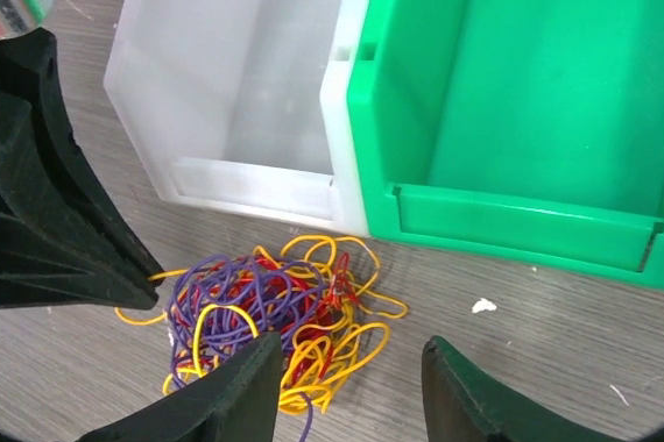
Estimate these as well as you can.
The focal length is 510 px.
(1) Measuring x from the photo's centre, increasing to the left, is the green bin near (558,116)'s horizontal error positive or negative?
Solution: negative
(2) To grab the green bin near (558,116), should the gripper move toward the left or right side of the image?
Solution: right
